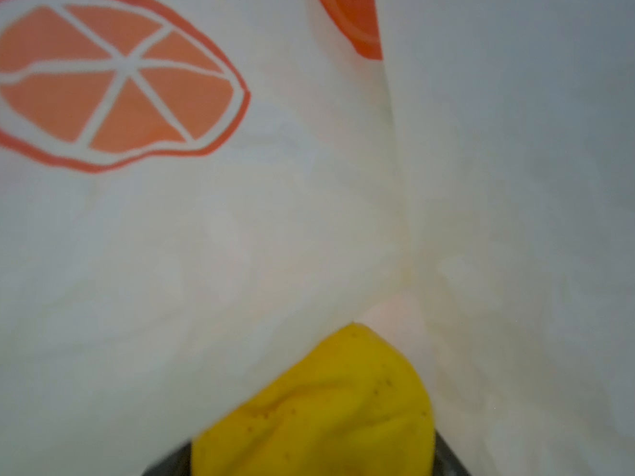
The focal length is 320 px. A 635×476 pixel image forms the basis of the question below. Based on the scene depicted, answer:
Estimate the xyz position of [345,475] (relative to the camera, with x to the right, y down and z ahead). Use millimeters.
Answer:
(6, 47, 67)

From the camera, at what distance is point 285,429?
0.066 m

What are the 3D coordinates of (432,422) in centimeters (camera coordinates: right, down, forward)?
(2.6, 4.0, 7.4)

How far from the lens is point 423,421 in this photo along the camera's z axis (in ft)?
0.241

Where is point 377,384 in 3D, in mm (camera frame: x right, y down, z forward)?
(14, 31, 74)

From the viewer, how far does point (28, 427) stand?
0.095 metres

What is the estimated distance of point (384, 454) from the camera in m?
0.069

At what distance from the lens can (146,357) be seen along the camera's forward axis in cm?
10.3

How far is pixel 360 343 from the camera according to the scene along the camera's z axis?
0.257ft

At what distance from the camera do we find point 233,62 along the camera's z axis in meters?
0.116

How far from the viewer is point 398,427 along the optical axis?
2.81 inches

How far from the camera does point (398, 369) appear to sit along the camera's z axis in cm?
7.7
